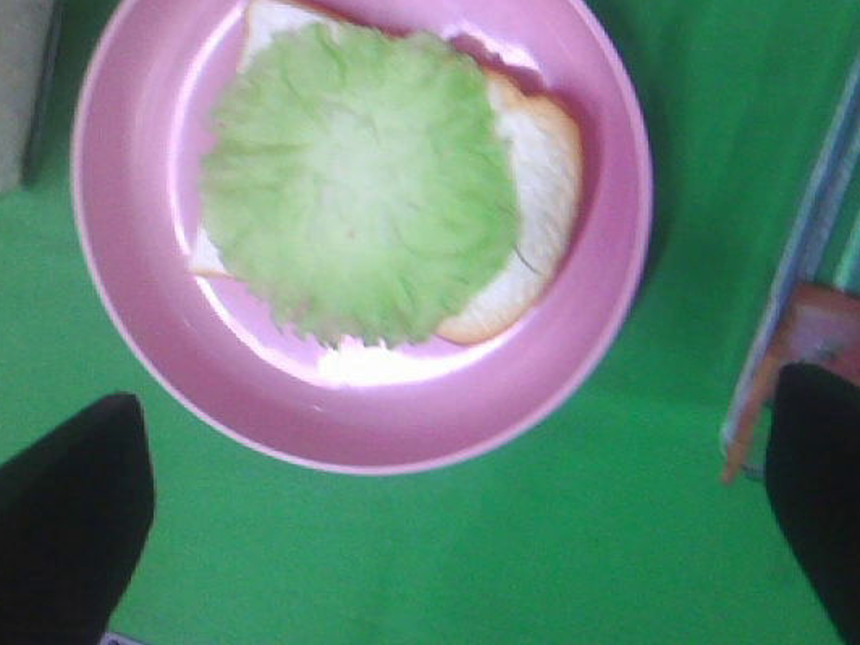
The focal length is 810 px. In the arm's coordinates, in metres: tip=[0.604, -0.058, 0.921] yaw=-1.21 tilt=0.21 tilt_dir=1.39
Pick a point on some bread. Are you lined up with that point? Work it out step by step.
Bread: at (537, 131)
Going straight down, the gripper lands at: (516, 206)
Gap right in the image ≈ 0.006 m
Gap up in the image ≈ 0.024 m
Image right, in the arm's axes = (cos(yaw), sin(yaw)) = (cos(-1.21), sin(-1.21)) = (0.353, -0.936)
Image up, in the arm's axes = (-sin(yaw), cos(yaw)) = (0.936, 0.353)
Move = gap right × image right + gap up × image up = 0.006 × (0.353, -0.936) + 0.024 × (0.936, 0.353) = (0.025, 0.003) m
Goal = tip + move = (0.604, -0.058) + (0.025, 0.003) = (0.629, -0.055) m
Length of the move = √(0.025² + 0.003²) = 0.025 m
Lined up (within 0.02 m)? 0.025 ≥ 0.02, so no
